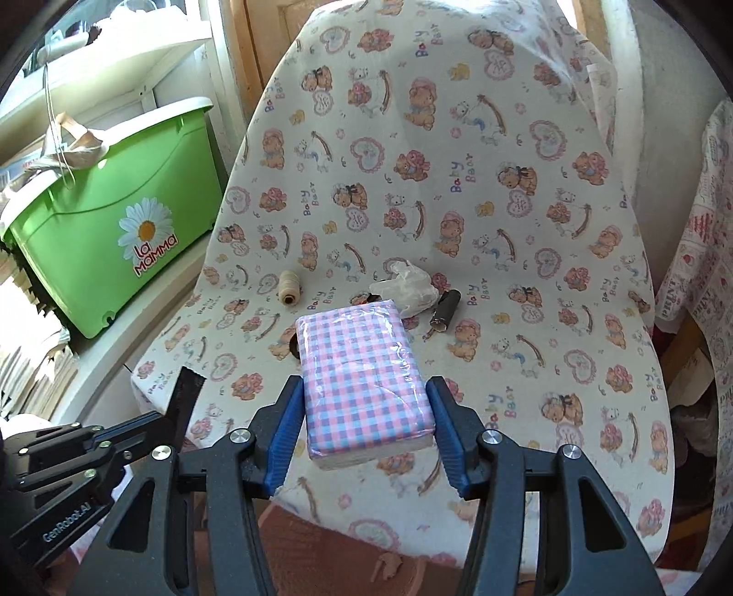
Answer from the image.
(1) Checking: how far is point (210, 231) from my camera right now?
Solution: Seen from the camera, point (210, 231) lies at a depth of 0.496 m.
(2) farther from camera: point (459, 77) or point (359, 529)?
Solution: Depth comparison of point (459, 77) and point (359, 529): the farther is point (459, 77).
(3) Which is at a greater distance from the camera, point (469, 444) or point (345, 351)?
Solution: Of the two, point (469, 444) and point (345, 351), the farther is point (345, 351).
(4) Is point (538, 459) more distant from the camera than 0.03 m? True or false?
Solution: True
